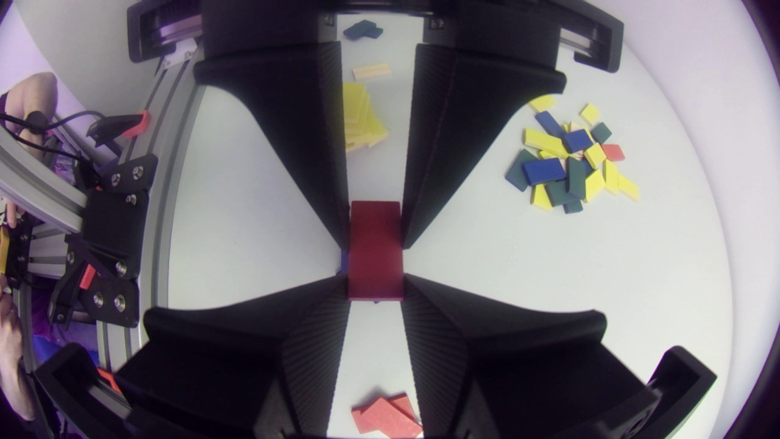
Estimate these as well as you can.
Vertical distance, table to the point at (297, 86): 0.164 m
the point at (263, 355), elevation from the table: 0.153 m
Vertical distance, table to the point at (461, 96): 0.161 m
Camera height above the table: 0.206 m
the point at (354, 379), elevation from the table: 0.000 m
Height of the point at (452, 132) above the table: 0.151 m
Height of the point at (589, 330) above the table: 0.152 m
